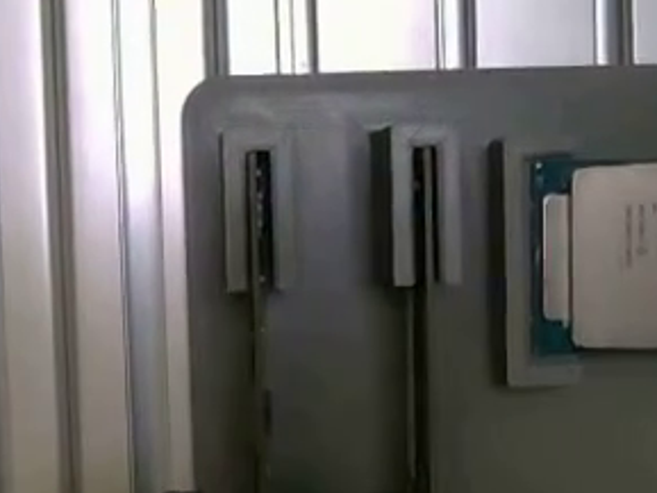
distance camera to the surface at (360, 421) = 0.22 meters.
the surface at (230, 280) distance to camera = 0.20 meters.
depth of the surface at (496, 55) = 0.23 meters.
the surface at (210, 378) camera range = 0.22 meters.
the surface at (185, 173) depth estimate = 0.21 meters.
